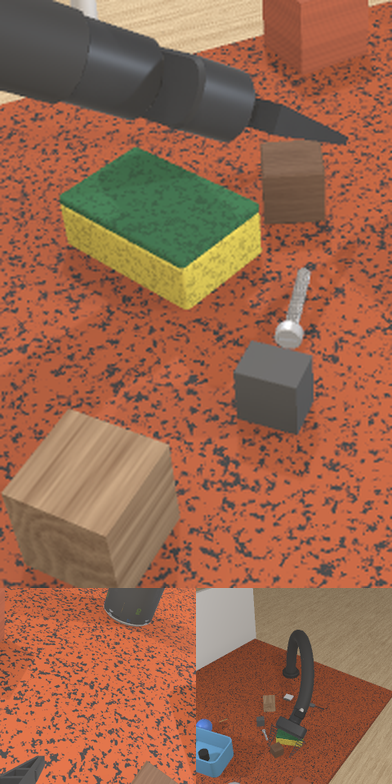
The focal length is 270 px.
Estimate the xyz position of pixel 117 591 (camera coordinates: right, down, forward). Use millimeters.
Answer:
(22, -111, 319)

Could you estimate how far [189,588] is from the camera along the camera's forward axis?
506 mm

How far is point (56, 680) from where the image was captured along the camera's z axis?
0.775 ft

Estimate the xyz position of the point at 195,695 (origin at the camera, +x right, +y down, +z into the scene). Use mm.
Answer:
(96, 9, 267)

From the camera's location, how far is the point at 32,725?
195 millimetres

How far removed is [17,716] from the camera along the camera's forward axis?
0.198 m

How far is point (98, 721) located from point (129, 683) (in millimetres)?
61

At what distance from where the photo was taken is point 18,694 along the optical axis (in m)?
0.214

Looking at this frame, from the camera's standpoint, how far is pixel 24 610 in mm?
308

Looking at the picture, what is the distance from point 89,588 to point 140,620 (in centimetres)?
10.7

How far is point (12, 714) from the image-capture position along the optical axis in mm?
199

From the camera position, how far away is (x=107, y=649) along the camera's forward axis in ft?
0.952

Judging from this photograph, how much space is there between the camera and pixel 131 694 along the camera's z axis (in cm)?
24.6

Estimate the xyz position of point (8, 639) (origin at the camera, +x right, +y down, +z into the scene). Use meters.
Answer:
(-0.086, -0.045, 0.262)

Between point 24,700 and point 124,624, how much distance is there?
179mm
